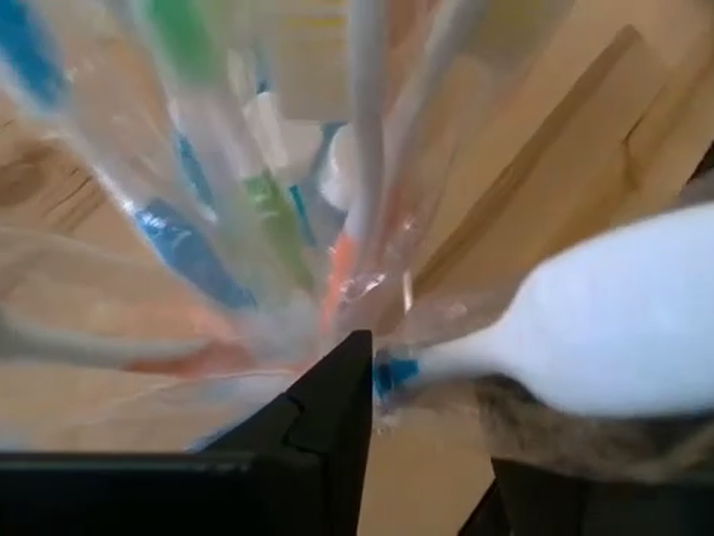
What is the distance between the camera and pixel 42,374, in m? Answer in JSON. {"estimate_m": 0.196}
Range to pixel 152,323, in m? Answer in JSON. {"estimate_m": 0.207}
How far away from the viewer does pixel 524,362 sit, in m? Answer in JSON. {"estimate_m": 0.072}
how far between pixel 554,182 and pixel 42,374
Report lengths in m. Answer in JSON. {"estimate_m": 0.267}
